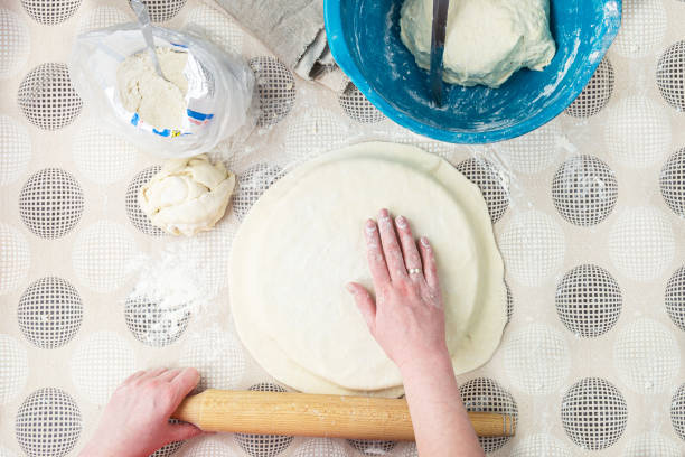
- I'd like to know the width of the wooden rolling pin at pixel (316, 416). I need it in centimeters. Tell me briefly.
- Around 4.6 centimetres across.
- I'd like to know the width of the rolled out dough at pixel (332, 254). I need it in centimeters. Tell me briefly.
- Around 31.8 centimetres across.
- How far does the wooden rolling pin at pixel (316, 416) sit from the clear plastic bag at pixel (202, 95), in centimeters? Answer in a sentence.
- It comes to 37.4 centimetres.
